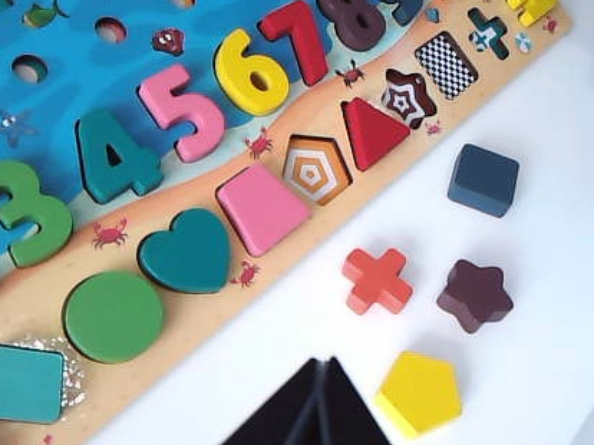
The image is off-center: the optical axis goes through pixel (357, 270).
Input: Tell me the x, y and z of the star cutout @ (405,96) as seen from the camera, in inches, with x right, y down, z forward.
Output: [1.0, -3.6, 13.5]
